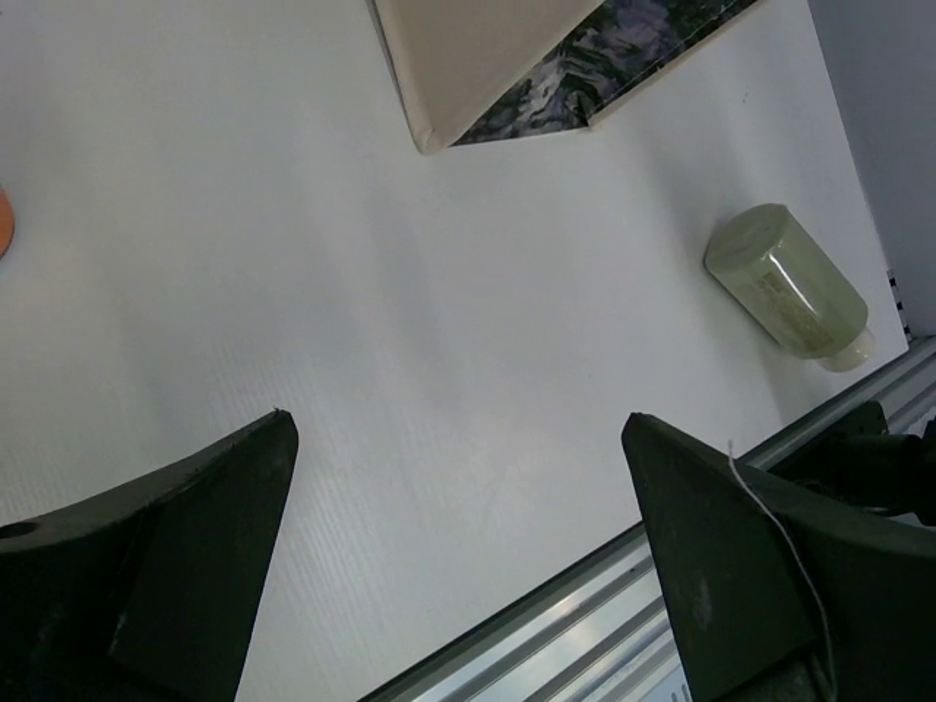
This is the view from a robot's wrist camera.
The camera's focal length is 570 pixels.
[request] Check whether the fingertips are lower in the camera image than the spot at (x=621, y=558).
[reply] No.
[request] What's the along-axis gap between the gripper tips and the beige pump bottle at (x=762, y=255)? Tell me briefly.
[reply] 0.244 m ahead.
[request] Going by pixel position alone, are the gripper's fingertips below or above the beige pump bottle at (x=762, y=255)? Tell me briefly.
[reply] The gripper's fingertips appear below the beige pump bottle at (x=762, y=255) in the picture.
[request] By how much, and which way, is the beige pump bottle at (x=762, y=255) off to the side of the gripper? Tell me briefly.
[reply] Estimate: 0.214 m right.
